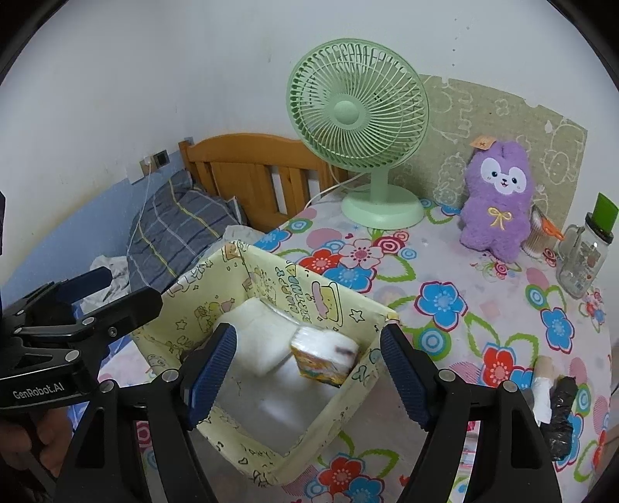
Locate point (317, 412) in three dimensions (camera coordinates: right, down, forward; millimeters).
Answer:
(9, 140, 196)

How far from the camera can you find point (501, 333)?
22.1 centimetres

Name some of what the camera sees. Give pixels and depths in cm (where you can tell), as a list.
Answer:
- green lid [605,213]
- yellow cartoon pack [325,356]: 16.3 cm
- pale yellow cartoon-print fabric box [309,294]: 21.7 cm
- white soft pack [267,332]: 24.2 cm
- green fan [359,135]: 28.6 cm
- purple plush bunny [497,201]: 28.4 cm

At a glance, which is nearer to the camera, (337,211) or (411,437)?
(411,437)

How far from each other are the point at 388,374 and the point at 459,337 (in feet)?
0.334

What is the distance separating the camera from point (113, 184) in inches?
32.99

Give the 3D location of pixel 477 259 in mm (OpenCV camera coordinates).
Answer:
(285, -10, 325)

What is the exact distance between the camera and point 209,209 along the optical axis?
2.880ft

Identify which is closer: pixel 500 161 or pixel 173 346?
pixel 173 346

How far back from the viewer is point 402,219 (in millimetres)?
405

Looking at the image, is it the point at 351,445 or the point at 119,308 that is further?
the point at 351,445

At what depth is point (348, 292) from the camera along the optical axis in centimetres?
18.6

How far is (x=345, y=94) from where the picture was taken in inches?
9.89

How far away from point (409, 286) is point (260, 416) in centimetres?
24.7

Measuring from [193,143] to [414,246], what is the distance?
45.48 inches

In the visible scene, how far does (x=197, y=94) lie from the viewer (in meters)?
0.750

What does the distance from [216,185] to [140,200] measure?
1.392 feet

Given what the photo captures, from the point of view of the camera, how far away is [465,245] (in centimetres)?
34.8
